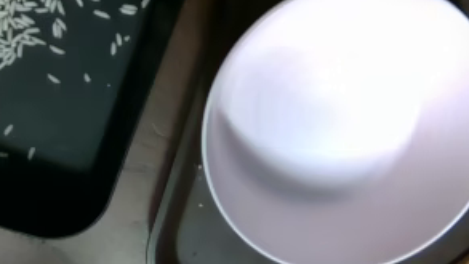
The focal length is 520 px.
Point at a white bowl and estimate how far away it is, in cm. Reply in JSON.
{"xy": [352, 127], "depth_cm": 24.4}
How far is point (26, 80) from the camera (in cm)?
23.7
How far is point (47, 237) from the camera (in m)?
0.212
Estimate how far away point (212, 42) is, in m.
0.236
